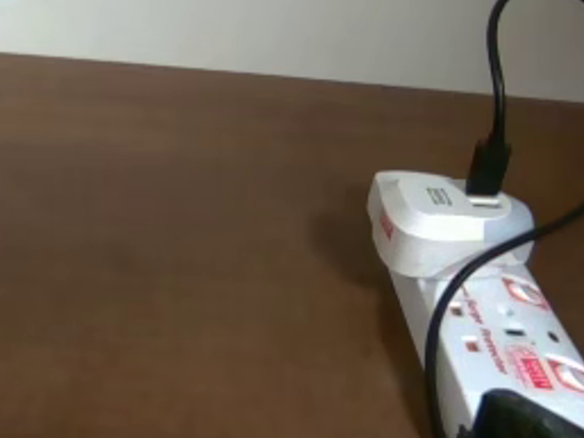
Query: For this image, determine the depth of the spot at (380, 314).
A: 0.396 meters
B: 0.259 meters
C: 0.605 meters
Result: A: 0.396 meters
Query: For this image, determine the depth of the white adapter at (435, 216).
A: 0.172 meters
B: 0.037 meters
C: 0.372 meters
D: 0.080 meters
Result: C: 0.372 meters
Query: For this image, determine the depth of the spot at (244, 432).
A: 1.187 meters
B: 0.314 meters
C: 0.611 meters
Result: B: 0.314 meters
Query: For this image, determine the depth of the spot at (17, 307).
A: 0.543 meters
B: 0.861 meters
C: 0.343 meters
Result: C: 0.343 meters
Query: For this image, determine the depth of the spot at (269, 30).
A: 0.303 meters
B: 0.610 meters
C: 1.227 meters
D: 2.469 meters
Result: B: 0.610 meters
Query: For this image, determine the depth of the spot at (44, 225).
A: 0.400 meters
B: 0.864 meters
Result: A: 0.400 meters
